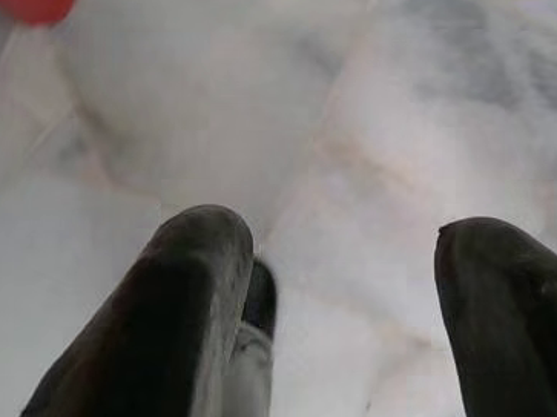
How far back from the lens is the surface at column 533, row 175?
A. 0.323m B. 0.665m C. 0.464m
B.
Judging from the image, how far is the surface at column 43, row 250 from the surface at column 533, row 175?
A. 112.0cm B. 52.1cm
B.
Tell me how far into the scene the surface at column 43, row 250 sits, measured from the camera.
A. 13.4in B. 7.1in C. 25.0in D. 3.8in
C.
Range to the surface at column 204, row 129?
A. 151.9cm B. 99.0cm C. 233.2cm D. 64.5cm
D.
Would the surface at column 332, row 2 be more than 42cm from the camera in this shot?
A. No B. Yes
B.
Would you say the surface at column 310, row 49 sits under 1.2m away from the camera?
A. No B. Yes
B.
